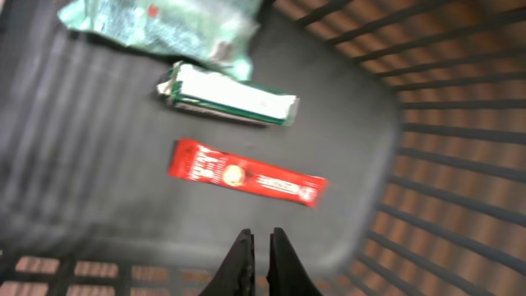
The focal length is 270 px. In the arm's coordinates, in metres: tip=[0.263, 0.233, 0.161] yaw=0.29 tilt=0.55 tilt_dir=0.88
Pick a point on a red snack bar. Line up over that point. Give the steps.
Red snack bar: pixel (201, 164)
Going straight down, the gripper lands at: (185, 165)
Gap right in the picture ≈ 0.012 m
Gap up in the picture ≈ 0.001 m
Picture right, in the arm's axes = (cos(yaw), sin(yaw)) = (cos(0.29), sin(0.29)) = (0.958, 0.286)
Picture up, in the arm's axes = (-sin(yaw), cos(yaw)) = (-0.286, 0.958)
Move = gap right × picture right + gap up × picture up = 0.012 × (0.958, 0.286) + 0.001 × (-0.286, 0.958) = (0.011, 0.004) m
New position = tip + move = (0.263, 0.233) + (0.011, 0.004) = (0.274, 0.237) m
Distance to move = √(0.011² + 0.004²) = 0.012 m
Lined up before the move (within 0.02 m)? 0.012 < 0.02, so yes
